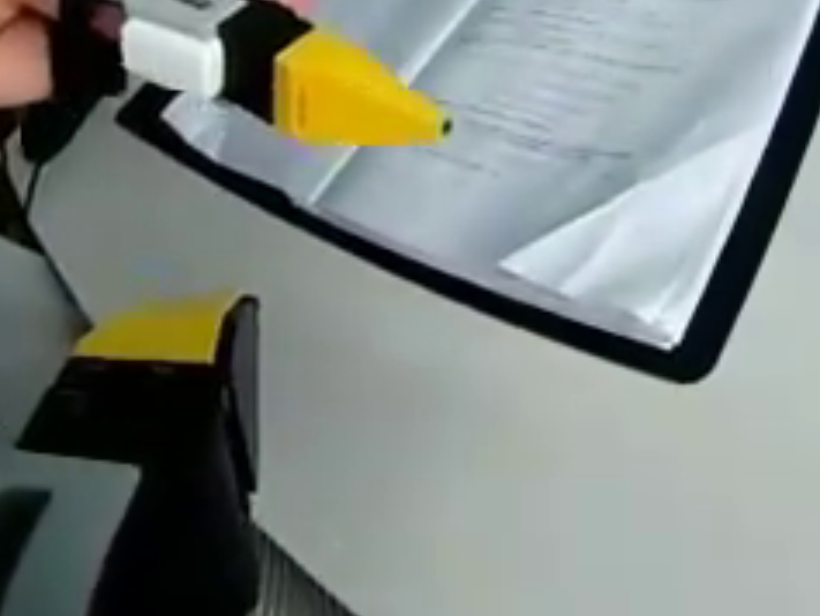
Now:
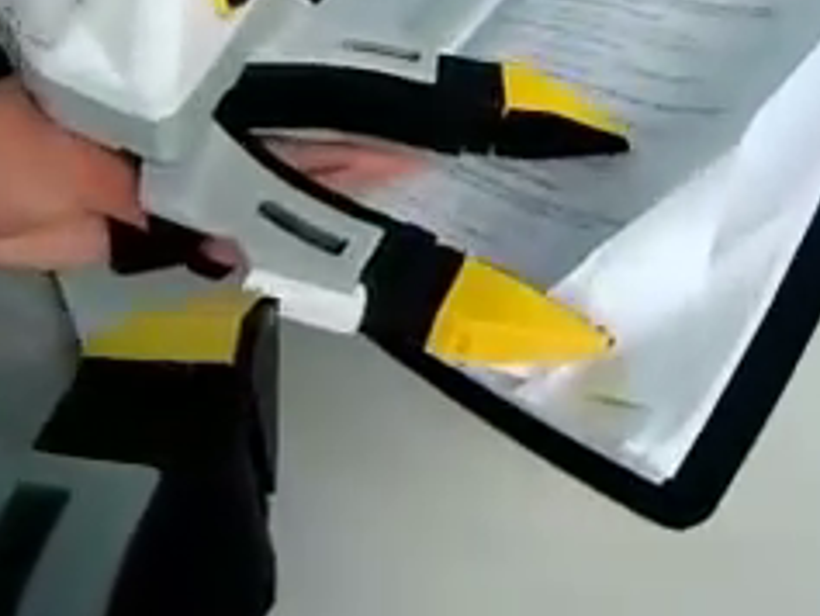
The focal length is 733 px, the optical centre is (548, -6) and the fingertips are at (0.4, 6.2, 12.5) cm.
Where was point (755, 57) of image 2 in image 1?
[709, 27]
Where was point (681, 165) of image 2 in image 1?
[650, 111]
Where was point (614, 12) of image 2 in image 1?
out of view
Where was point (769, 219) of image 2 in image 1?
[728, 154]
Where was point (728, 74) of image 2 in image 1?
[687, 41]
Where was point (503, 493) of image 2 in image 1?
[484, 387]
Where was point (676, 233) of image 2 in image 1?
[658, 162]
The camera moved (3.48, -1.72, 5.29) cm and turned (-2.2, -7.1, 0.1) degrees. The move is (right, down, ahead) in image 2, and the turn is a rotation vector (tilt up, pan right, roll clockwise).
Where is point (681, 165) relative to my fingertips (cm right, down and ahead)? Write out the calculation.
In image 1: (650, 111)
Lens distortion: small
Corrected for the turn = (650, 111) rotated by (2.2, 7.1, -0.1) degrees = (744, 85)
Shift in y = 85 - 165 = -80 px
Pixels from centre = 85 - (-6) = 91 px
Depth = (focal length * move down - pixels from centre * move ahead) / shift = (733 * (-1.72) - 91 * 5.29) / (-80) = (-1260.76 - 481.39) / (-80) = -1742.15 / (-80) = 21.8 cm
Right of the camera: about 4.1 cm
Down from the camera: about 5.3 cm
Offset = (right, down, depth) - fingertips = (4.1, 5.3, 21.8) - (0.4, 6.2, 12.5) = (3.7, -0.9, 9.3) cm
Would closing now pinch that exact spot? no
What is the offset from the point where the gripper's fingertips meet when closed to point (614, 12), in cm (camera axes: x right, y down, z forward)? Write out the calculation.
In image 1: out of view, so can't triangulate
Depth: about 30.7 cm
Right of the camera = (x - centre x) * depth / focal length = (614 - 548) * 30.7 / 733 = 2.8 cm
Down from the camera = (y - centre y) * depth / focal length = (12 - (-6)) * 30.7 / 733 = 0.8 cm
Offset = (right, down, depth) - fingertips = (2.8, 0.8, 30.7) - (0.4, 6.2, 12.5) = (2.4, -5.4, 18.2) cm
Would closing now pinch that exact spot? no
